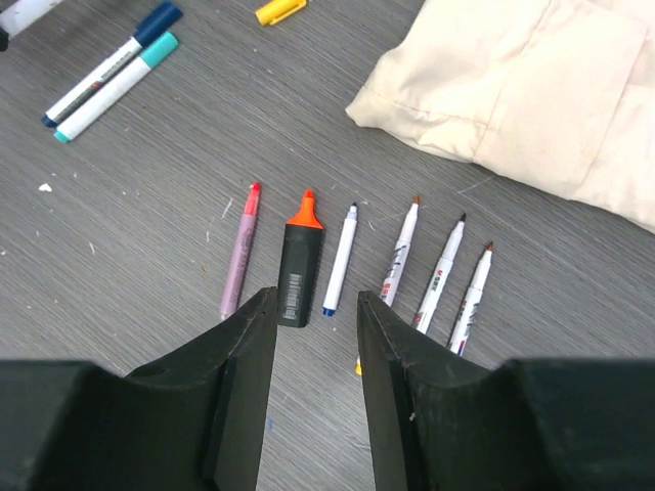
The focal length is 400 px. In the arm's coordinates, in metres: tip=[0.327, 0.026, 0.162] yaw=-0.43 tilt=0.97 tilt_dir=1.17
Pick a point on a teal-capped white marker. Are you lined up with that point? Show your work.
Teal-capped white marker: at (119, 86)
Where the gripper would land if lowered straight down: (329, 293)
Error right in the picture ≈ -0.166 m
Error up in the picture ≈ 0.163 m
Picture right, in the arm's axes = (cos(yaw), sin(yaw)) = (cos(-0.43), sin(-0.43)) = (0.909, -0.417)
Picture up, in the arm's axes = (-sin(yaw), cos(yaw)) = (0.417, 0.909)
Move = error right × picture right + error up × picture up = -0.166 × (0.909, -0.417) + 0.163 × (0.417, 0.909) = (-0.083, 0.217) m
Target = tip + move = (0.327, 0.026) + (-0.083, 0.217) = (0.244, 0.243) m
Length of the move = √((-0.083)² + 0.217²) = 0.232 m
Lined up (within 0.02 m)? 0.232 ≥ 0.02, so no
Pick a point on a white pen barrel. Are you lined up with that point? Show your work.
White pen barrel: at (16, 17)
Where the gripper would land if lowered straight down: (329, 293)
Error right in the picture ≈ -0.206 m
Error up in the picture ≈ 0.184 m
Picture right, in the arm's axes = (cos(yaw), sin(yaw)) = (cos(-0.43), sin(-0.43)) = (0.909, -0.417)
Picture up, in the arm's axes = (-sin(yaw), cos(yaw)) = (0.417, 0.909)
Move = error right × picture right + error up × picture up = -0.206 × (0.909, -0.417) + 0.184 × (0.417, 0.909) = (-0.111, 0.253) m
Target = tip + move = (0.327, 0.026) + (-0.111, 0.253) = (0.216, 0.279) m
Length of the move = √((-0.111)² + 0.253²) = 0.276 m
Lined up (within 0.02 m)? 0.276 ≥ 0.02, so no
